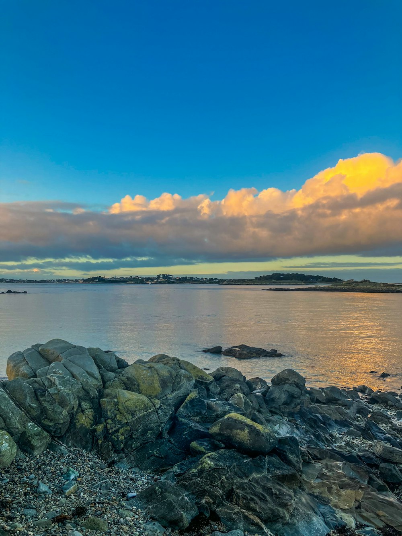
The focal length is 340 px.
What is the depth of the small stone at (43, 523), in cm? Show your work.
Endpoints: (34, 523), (52, 523)
Real size ≈ 35.8 cm
Size in pixels = 52 - 34 = 18 px
Depth = focal length * real size / size in pixels = 340 * 35.8 / 18 = 676.2 cm
